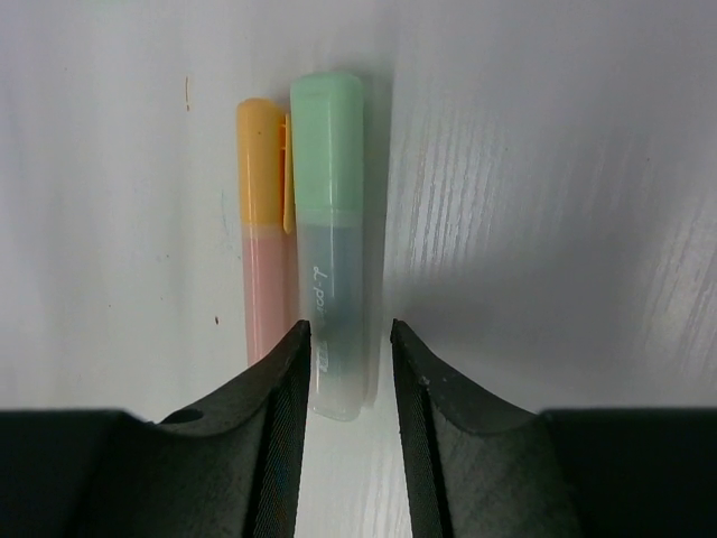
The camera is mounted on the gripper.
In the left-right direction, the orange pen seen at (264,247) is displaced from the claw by 3.0 cm to the left.
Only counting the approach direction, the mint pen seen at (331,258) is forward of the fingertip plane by 1.6 cm.
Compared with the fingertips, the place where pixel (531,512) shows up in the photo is lower.
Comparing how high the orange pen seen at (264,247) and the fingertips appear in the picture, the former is higher.
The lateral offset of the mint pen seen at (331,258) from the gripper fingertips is 0.6 cm to the left.
